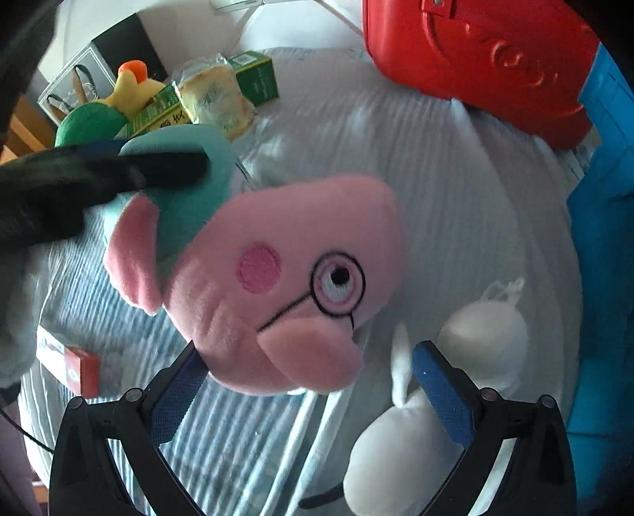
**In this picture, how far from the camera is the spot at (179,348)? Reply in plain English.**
The spot at (179,348) sits about 0.147 meters away.

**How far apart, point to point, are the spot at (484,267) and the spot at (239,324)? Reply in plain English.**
It comes to 0.156 meters.

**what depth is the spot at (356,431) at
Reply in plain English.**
Estimated at 0.117 meters.

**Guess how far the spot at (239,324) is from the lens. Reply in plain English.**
Looks like 0.089 meters.

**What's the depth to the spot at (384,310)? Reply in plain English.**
Depth: 0.140 meters.

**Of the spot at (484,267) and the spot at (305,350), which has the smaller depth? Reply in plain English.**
The nearer one is the spot at (305,350).

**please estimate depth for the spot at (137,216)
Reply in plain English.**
Its depth is about 0.085 meters.

